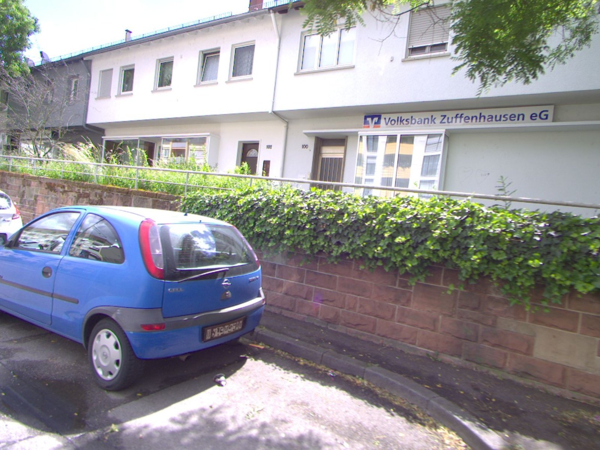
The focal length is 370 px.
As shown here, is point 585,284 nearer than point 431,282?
Yes

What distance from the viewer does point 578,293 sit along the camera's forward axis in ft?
10.7

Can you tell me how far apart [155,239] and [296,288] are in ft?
7.84

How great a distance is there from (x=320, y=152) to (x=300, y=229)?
312 inches

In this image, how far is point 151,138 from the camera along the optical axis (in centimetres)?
1669

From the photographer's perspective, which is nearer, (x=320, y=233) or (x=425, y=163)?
(x=320, y=233)

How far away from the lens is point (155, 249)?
316 centimetres

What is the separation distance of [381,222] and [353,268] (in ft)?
2.39

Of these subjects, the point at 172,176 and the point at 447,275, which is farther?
the point at 172,176

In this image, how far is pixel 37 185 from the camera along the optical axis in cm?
974

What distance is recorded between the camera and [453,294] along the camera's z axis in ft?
12.3

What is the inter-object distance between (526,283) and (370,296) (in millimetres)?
1748

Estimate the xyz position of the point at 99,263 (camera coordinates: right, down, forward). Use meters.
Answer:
(-1.73, 0.32, 3.33)

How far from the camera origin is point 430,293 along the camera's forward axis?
4.08 m

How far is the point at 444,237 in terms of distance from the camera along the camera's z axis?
12.5 ft

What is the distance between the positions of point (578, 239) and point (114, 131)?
65.9 feet

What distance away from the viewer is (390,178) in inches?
427

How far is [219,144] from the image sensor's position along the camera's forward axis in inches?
584

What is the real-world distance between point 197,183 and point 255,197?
184cm

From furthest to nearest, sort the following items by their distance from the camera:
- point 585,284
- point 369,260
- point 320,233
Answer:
point 320,233 → point 369,260 → point 585,284

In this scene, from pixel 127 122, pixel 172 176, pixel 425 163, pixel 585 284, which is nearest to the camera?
pixel 585 284

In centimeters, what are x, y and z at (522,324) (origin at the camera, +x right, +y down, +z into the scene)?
(222, 96, 353)

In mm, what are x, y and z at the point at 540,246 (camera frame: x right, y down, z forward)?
(2269, 191, 3333)
